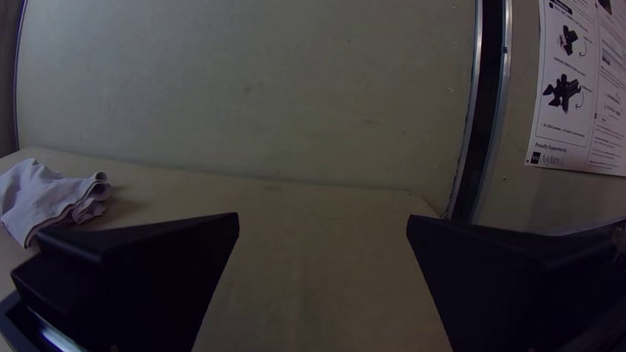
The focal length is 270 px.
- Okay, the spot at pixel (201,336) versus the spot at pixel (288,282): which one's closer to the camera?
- The spot at pixel (201,336)
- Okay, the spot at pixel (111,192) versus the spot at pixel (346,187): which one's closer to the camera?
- The spot at pixel (111,192)
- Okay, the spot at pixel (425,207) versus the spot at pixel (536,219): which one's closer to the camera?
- The spot at pixel (425,207)
